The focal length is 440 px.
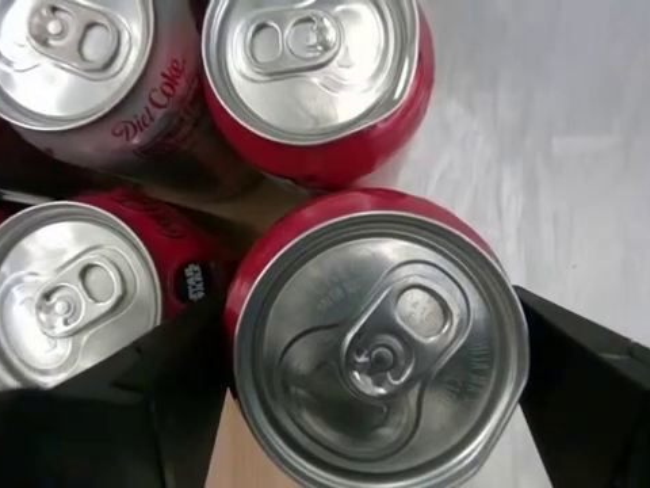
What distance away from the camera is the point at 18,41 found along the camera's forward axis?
0.116 meters

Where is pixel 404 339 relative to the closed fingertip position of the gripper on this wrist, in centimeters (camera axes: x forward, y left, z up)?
(-2.9, -0.4, 0.1)

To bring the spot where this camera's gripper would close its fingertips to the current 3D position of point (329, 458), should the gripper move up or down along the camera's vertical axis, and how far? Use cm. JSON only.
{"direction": "down", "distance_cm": 2.0}

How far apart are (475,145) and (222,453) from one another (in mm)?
225

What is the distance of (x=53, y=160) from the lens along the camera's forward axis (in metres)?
0.162

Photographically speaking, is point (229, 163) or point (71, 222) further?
point (229, 163)

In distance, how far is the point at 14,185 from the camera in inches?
6.34

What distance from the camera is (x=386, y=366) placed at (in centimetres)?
8.1

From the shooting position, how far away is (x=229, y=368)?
3.61 inches

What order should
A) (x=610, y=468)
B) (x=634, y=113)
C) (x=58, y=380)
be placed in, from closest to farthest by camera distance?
(x=610, y=468) < (x=58, y=380) < (x=634, y=113)

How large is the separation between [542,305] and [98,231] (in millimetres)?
106

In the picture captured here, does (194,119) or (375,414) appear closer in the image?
(375,414)

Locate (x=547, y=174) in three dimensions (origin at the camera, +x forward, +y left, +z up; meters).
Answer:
(0.263, -0.133, 0.042)

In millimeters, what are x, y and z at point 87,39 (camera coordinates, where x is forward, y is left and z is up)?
(113, 61, 53)

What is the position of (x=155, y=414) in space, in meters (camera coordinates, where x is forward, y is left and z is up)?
(0.064, 0.025, -0.025)

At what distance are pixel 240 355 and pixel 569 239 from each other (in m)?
0.241

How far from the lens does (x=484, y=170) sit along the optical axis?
266 millimetres

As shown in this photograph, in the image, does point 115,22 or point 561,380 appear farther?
point 115,22

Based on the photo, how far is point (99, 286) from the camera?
0.107m

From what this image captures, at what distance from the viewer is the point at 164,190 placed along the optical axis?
176 mm

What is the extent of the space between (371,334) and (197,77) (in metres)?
0.087

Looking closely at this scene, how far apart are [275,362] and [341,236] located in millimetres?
26

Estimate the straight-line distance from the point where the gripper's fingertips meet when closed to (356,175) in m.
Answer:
0.040

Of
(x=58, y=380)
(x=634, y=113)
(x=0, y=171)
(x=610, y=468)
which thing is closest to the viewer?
(x=610, y=468)

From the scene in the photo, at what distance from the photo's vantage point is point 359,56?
10.5cm

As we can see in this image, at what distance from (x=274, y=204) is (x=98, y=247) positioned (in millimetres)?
124

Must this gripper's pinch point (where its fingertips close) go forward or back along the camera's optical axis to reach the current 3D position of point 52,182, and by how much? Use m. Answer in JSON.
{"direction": "forward", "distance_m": 0.064}
